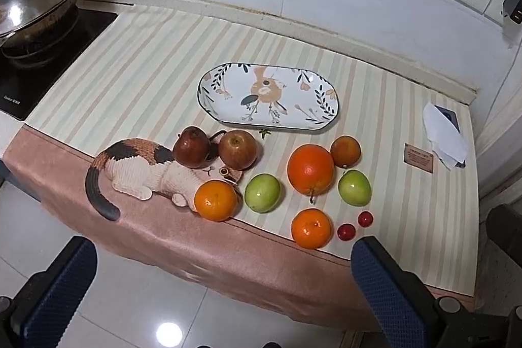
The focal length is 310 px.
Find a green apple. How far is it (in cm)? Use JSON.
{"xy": [264, 191], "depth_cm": 45.7}
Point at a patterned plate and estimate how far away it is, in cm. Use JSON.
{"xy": [244, 95], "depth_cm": 60.9}
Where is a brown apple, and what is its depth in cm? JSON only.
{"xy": [238, 149], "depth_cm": 48.9}
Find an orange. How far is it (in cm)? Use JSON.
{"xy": [311, 228], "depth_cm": 43.0}
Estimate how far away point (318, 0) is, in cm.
61.7
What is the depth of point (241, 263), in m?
0.446
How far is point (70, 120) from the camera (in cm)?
58.8
